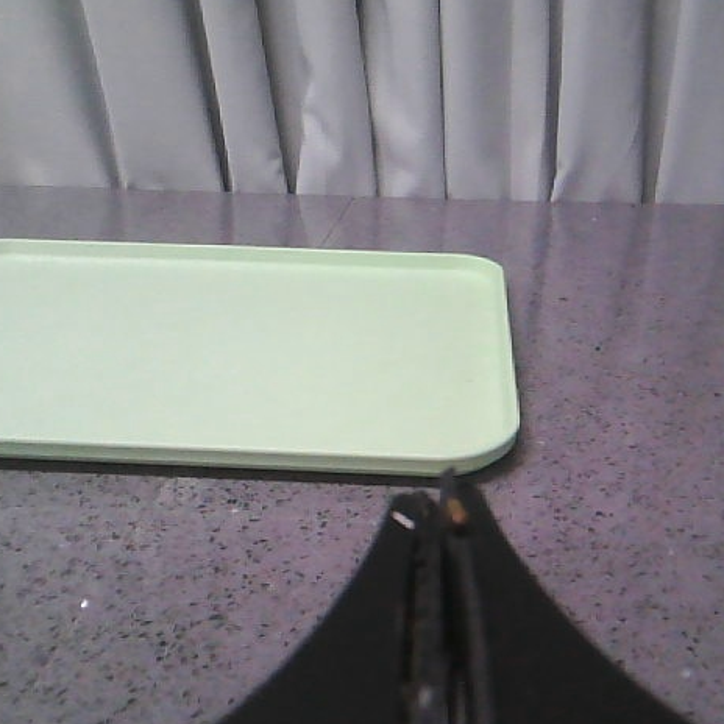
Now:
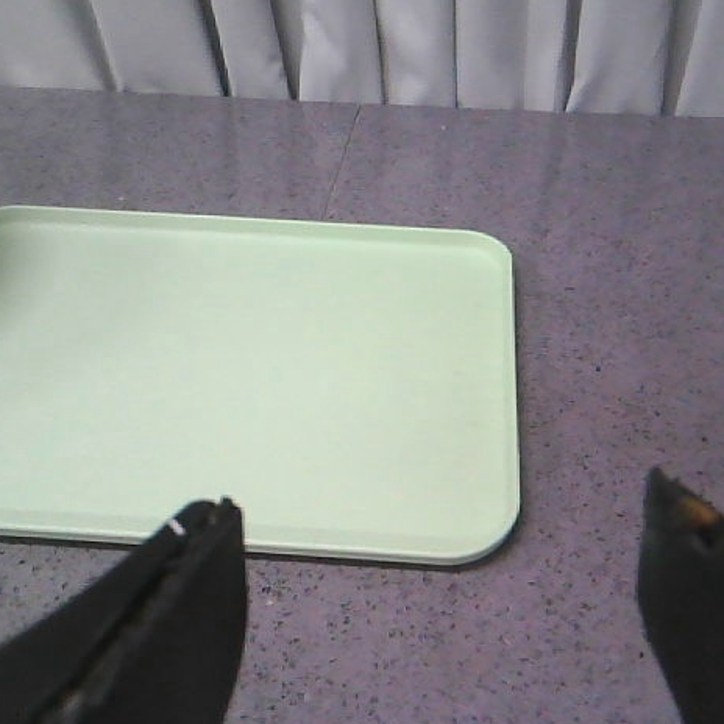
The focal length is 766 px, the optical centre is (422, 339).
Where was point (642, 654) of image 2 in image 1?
[671, 551]
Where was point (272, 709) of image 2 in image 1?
[228, 597]
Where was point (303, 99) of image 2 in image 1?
[300, 192]
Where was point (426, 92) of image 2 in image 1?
[417, 184]
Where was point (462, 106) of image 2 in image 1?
[452, 198]
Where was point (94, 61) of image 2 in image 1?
[104, 160]
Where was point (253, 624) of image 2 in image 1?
[213, 528]
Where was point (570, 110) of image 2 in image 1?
[555, 197]
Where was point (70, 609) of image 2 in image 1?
on the gripper
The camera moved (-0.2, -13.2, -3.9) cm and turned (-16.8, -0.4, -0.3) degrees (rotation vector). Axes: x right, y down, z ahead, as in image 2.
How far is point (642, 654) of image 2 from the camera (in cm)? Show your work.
Same point in image 1: (671, 551)
Lens distortion: small
Corrected for the turn = (671, 551) rotated by (16.8, 0.4, 0.3) degrees = (667, 323)
Shift in y = 323 - 654 = -331 px
Pixels from centre = 323 - 339 = -16 px
Depth = (focal length * move down - pixels from centre * move ahead) / shift = (766 * (-13.2) - (-16) * (-3.9)) / (-331) = (-10111.2 - 62.4) / (-331) = -10173.6 / (-331) = 30.7 cm
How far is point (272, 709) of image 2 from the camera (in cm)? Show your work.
Same point in image 1: (228, 597)
Lens distortion: small
Corrected for the turn = (228, 597) rotated by (16.8, 0.4, 0.3) degrees = (243, 362)
Shift in y = 362 - 709 = -347 px
Pixels from centre = 362 - 339 = 23 px
Depth = (focal length * move down - pixels from centre * move ahead) / shift = (766 * (-13.2) - 23 * (-3.9)) / (-347) = (-10111.2 - (-89.7)) / (-347) = -10021.5 / (-347) = 28.9 cm
